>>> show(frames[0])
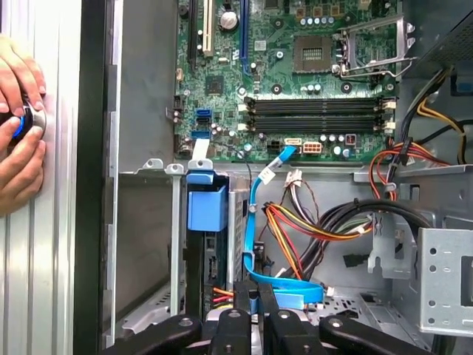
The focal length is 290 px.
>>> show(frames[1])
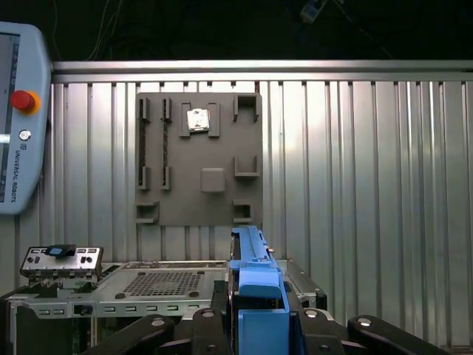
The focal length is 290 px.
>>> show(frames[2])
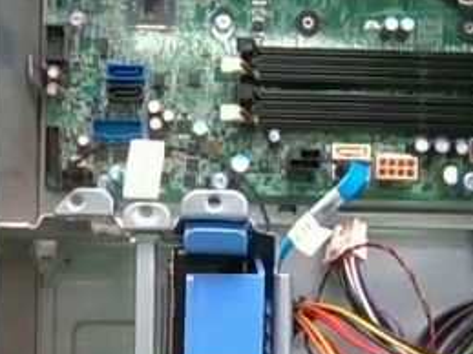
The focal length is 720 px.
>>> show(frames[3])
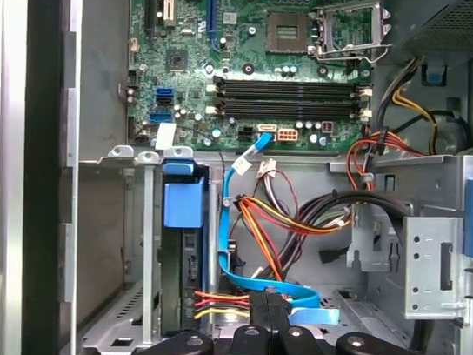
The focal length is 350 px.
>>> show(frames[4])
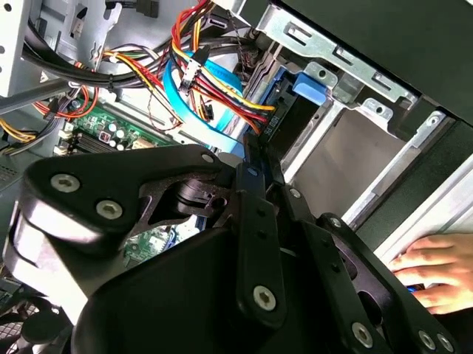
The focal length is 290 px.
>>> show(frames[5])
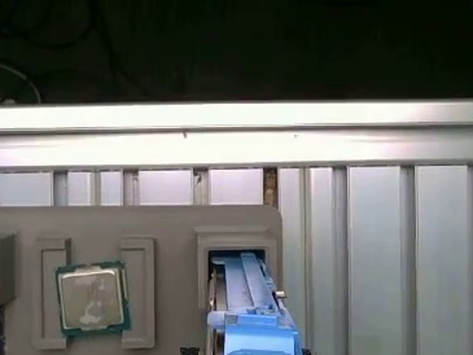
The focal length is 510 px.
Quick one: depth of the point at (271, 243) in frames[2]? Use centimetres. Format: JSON {"estimate_cm": 19.9}
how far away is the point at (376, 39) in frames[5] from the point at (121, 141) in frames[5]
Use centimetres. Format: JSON {"estimate_cm": 97.0}
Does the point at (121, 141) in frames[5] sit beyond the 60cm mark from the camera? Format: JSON {"estimate": false}
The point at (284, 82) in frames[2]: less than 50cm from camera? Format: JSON {"estimate": true}
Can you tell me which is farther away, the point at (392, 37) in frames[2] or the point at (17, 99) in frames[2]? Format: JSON {"estimate": "point at (392, 37) in frames[2]"}
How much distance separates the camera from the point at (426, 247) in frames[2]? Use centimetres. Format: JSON {"estimate_cm": 34.3}
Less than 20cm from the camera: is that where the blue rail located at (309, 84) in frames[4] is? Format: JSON {"estimate": true}
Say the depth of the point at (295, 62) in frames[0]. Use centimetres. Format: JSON {"estimate_cm": 32.2}
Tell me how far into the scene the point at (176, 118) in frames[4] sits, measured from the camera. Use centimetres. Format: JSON {"estimate_cm": 28.8}
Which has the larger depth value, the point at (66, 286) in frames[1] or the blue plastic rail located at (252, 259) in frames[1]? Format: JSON {"estimate": "point at (66, 286) in frames[1]"}
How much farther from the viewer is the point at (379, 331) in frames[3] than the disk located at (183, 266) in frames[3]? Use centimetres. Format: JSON {"estimate_cm": 6.3}
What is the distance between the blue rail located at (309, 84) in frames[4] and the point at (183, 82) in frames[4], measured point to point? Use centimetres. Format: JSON {"estimate_cm": 6.2}
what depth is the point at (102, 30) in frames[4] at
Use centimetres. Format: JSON {"estimate_cm": 22.6}
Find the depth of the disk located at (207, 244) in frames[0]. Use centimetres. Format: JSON {"estimate_cm": 20.0}
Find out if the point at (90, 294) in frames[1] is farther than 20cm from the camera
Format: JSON {"estimate": true}
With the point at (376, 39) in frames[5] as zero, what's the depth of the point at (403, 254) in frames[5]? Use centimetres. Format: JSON {"estimate_cm": -83.8}
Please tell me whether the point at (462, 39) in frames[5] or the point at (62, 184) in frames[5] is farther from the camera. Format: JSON {"estimate": "point at (462, 39) in frames[5]"}
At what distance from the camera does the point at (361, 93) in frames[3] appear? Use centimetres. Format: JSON {"estimate_cm": 32.7}
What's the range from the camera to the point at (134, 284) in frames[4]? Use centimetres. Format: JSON {"estimate_cm": 6.2}
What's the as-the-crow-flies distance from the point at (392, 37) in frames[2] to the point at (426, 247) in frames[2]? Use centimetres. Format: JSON {"estimate_cm": 9.9}
